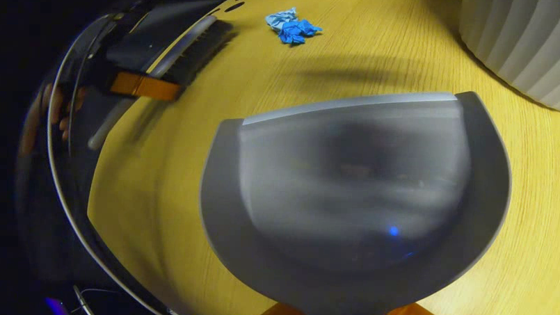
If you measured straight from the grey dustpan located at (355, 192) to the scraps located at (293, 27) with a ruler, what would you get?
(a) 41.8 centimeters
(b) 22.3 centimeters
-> b
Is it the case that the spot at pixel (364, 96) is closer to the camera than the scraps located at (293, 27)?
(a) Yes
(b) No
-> a
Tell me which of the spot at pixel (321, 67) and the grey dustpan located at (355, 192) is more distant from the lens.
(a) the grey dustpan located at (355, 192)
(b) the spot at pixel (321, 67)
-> b
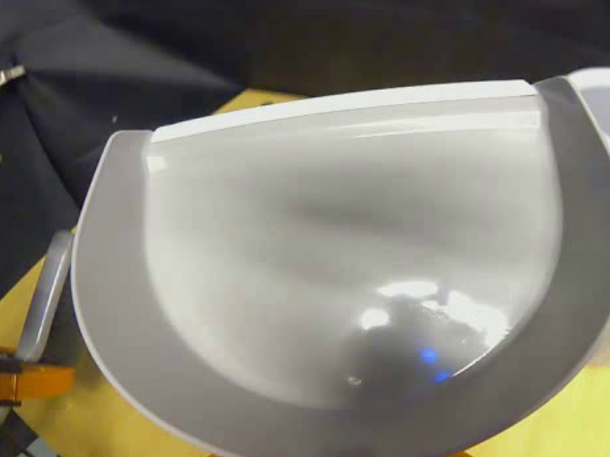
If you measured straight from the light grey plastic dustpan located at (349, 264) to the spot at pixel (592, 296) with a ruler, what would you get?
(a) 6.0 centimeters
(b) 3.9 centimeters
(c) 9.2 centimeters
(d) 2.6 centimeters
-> c
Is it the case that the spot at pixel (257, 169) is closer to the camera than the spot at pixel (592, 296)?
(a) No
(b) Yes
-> a
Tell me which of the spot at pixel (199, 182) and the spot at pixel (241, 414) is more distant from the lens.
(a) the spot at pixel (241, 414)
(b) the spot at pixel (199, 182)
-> b
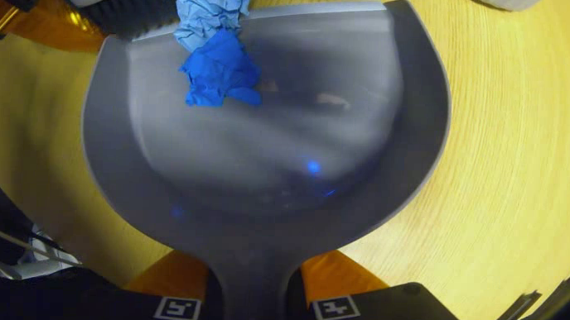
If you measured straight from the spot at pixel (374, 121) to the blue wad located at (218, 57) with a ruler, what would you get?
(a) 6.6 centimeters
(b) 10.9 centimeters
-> b
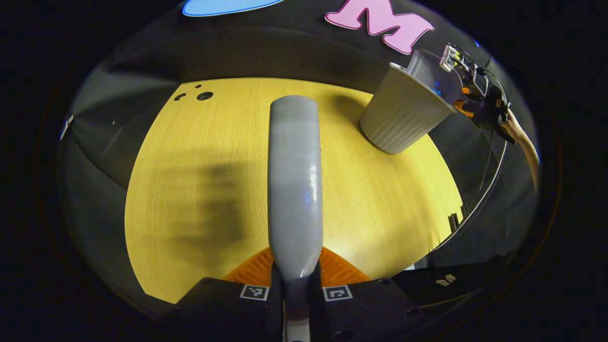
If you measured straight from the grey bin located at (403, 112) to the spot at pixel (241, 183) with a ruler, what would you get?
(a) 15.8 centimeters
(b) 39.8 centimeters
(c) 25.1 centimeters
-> b
